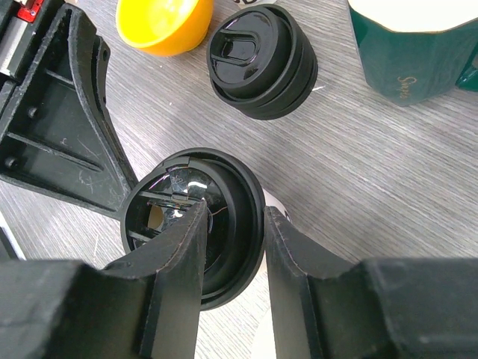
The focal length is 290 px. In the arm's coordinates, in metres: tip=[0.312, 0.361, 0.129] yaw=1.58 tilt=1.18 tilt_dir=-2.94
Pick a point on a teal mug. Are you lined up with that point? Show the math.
Teal mug: pixel (417, 45)
Where the gripper would land, going straight down: (234, 214)
Gap right in the picture ≈ 0.092 m
Gap up in the picture ≈ 0.077 m
Picture right, in the arm's axes = (cos(yaw), sin(yaw)) = (cos(1.58), sin(1.58)) = (-0.009, 1.000)
Picture up, in the arm's axes = (-sin(yaw), cos(yaw)) = (-1.000, -0.009)
Move = gap right * picture right + gap up * picture up = 0.092 * (-0.009, 1.000) + 0.077 * (-1.000, -0.009) = (-0.078, 0.091) m
Goal = tip + move = (0.312, 0.361) + (-0.078, 0.091) = (0.234, 0.452) m
Distance to move = sqrt((-0.078)^2 + 0.091^2) = 0.120 m
Lined up (within 0.02 m)? 0.120 >= 0.02, so no
